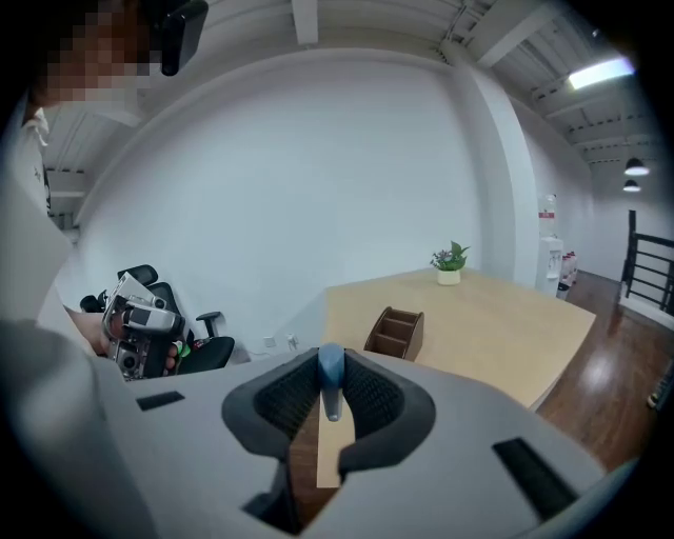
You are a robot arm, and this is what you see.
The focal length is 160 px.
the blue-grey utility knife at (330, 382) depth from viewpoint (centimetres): 9
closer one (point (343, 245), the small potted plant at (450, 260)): small potted plant at (450, 260)
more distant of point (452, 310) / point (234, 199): point (234, 199)
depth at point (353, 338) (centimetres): 51
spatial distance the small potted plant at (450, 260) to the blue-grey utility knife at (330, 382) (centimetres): 85
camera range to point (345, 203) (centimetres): 97
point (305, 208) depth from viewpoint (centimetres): 96
